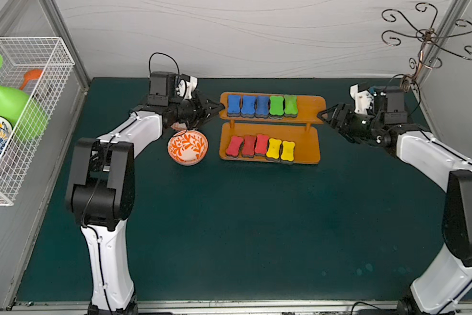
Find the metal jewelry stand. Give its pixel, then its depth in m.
(429, 42), 0.894 m
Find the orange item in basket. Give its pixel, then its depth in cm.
(30, 75), 78.8 cm
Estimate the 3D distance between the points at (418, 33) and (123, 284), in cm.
89.2
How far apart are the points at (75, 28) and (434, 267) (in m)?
1.108
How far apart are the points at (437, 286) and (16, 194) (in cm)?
74.3
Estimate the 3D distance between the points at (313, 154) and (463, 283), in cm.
51.5
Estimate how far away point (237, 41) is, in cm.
114.3
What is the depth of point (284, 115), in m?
0.939
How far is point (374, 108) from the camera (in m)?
0.789
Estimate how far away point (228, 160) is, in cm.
103.5
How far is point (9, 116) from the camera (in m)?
0.638
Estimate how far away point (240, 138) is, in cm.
105.2
